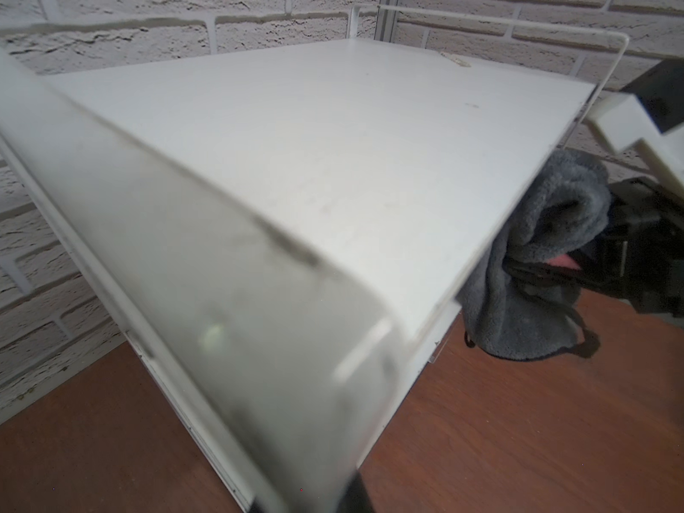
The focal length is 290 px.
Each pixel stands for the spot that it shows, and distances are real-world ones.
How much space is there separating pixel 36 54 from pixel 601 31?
736 mm

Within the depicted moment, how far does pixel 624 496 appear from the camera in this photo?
364mm

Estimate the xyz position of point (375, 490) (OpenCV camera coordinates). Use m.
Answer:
(0.035, 0.244, 0.320)

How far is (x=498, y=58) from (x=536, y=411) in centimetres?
56.6

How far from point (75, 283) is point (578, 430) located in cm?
68.3

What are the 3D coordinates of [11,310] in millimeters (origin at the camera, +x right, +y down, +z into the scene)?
(-383, 58, 291)

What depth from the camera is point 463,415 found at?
0.40 metres

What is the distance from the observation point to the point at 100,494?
0.27 metres

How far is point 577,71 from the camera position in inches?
20.78

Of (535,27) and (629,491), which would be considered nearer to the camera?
(629,491)

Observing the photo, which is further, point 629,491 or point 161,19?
point 629,491

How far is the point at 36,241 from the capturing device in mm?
288

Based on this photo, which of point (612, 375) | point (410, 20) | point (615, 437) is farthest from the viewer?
point (410, 20)

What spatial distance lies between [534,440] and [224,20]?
647mm

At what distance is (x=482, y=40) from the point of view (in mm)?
580

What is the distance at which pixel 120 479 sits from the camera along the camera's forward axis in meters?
0.28

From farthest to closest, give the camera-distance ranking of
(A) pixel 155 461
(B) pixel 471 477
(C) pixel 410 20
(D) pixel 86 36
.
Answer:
(C) pixel 410 20 → (B) pixel 471 477 → (A) pixel 155 461 → (D) pixel 86 36

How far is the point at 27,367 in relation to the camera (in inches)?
12.72

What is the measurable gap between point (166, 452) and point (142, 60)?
42.1 centimetres

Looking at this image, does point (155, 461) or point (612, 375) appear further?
point (612, 375)

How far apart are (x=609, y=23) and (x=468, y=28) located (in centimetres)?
20.7

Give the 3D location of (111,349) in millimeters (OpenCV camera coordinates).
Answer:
(-352, 133, 400)

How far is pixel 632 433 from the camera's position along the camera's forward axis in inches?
16.48
